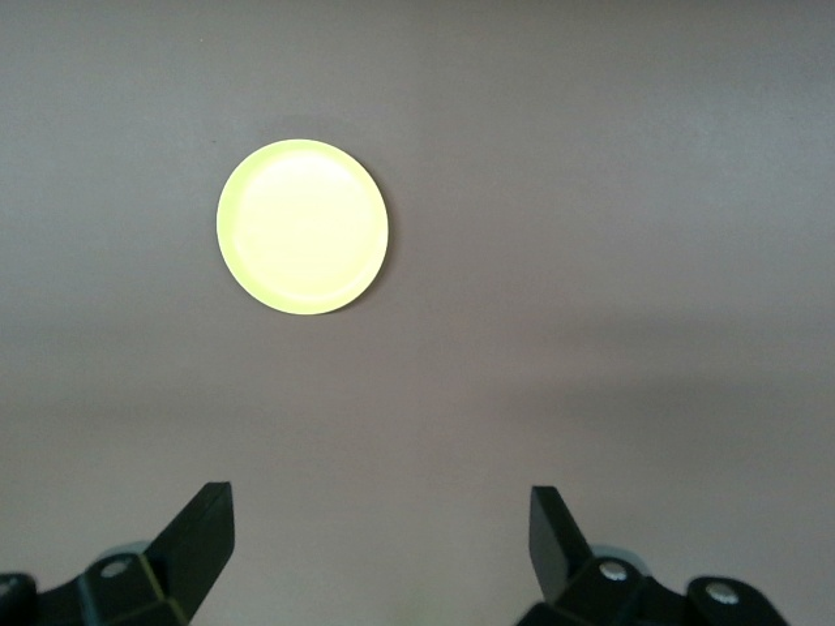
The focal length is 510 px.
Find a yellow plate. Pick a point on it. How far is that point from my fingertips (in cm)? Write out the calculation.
Where the fingertips would meet: at (387, 498), depth ≈ 16.4 cm
Yellow plate: at (303, 221), depth ≈ 53.9 cm
Ahead = object depth − fingertip depth = 53.9 − 16.4 = 37.5 cm
Right of the fingertips ≈ -11.4 cm
Down from the fingertips ≈ -16.0 cm
Straight-line distance = √(ahead² + right² + down²) = √(37.5² + (-11.4)² + (-16.0)²) = 42.3 cm
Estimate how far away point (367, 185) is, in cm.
52.5
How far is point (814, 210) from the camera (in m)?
0.520
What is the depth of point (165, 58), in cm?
52.0
